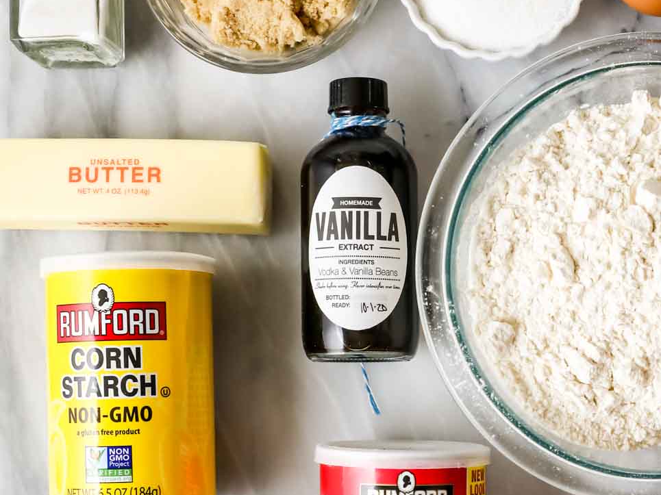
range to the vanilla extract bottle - 18.1 in.
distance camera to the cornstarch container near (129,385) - 18.0 in.
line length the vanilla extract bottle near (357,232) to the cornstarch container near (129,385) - 4.4 in.
